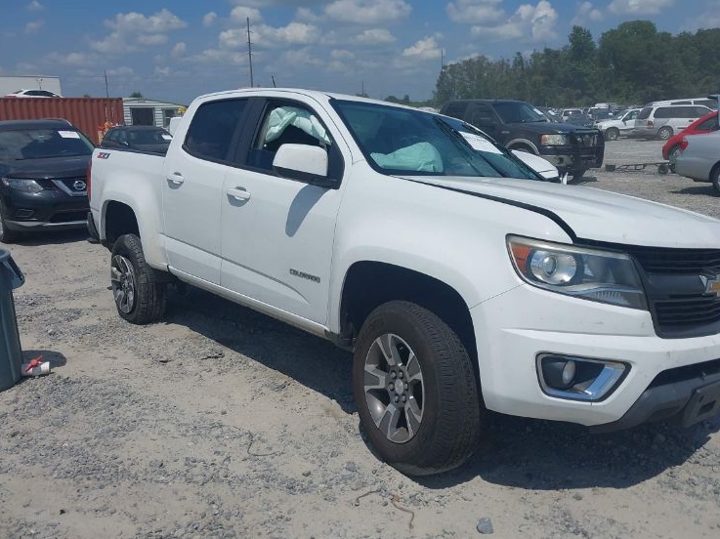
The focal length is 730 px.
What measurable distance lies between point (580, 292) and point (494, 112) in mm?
13503

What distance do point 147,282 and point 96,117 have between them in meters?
23.9

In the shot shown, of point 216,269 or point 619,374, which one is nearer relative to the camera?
point 619,374

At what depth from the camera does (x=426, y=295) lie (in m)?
3.73

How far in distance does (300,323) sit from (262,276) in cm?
44

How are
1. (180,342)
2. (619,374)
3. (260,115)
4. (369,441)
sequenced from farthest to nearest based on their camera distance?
(180,342)
(260,115)
(369,441)
(619,374)

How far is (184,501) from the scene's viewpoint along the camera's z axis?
3.56 m

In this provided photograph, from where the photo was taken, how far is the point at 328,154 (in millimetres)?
4258

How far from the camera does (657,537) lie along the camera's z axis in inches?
126

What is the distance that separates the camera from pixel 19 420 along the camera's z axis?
14.8 feet

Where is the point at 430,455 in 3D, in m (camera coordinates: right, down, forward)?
(0.33, 0.88, 3.47)

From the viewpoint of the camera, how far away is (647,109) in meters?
35.2

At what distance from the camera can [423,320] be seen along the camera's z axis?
3.50m

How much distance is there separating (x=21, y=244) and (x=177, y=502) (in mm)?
8513

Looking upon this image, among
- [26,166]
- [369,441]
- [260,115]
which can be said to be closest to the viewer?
[369,441]

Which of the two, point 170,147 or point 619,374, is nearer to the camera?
point 619,374

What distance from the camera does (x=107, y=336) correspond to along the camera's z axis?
6129mm

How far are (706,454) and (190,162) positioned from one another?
3.85 meters

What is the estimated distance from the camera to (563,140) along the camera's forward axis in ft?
50.0

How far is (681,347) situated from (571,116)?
138ft

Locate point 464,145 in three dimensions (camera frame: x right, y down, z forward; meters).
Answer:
(0.70, -0.84, 4.87)

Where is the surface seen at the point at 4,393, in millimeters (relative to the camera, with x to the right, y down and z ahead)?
(-2377, 826, 4914)
